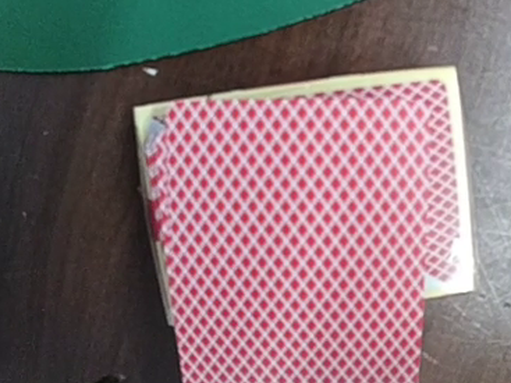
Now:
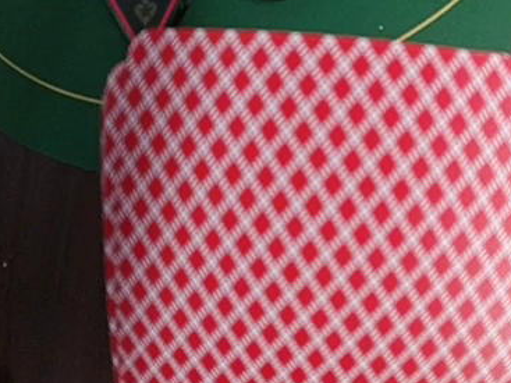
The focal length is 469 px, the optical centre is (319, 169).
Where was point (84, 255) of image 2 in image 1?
out of view
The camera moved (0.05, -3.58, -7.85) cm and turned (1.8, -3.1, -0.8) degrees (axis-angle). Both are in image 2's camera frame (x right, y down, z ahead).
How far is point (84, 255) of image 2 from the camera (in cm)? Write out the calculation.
Match in image 1: out of view, so can't triangulate
Depth by eye ≈ 23.2 cm
